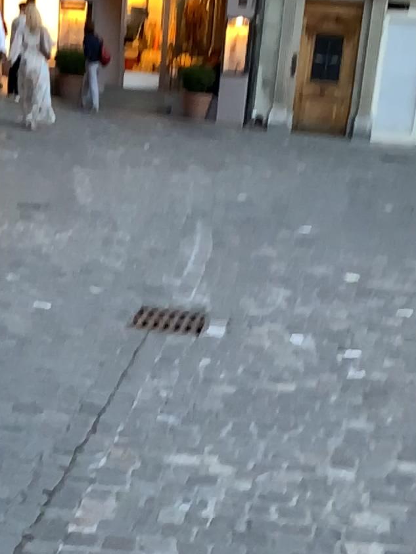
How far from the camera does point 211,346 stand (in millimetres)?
4628

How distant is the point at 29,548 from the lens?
275cm

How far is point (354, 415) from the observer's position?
388cm

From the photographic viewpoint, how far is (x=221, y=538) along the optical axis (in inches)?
114

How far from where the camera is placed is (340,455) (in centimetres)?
351

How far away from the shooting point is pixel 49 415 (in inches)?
147
